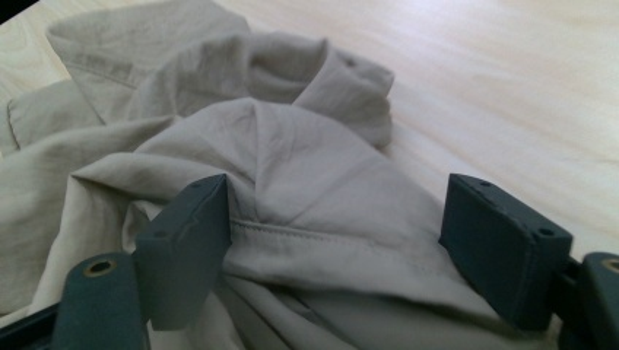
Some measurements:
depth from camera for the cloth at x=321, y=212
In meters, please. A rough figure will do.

0.11 meters from the camera.

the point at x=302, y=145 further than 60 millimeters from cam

Yep.

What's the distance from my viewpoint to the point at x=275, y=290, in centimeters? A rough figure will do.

Maybe 11 centimeters.

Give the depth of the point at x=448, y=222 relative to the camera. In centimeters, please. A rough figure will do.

The depth is 10 centimeters.

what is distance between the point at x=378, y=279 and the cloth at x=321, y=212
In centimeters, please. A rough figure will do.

3 centimeters

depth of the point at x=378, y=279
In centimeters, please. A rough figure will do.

Around 10 centimeters.

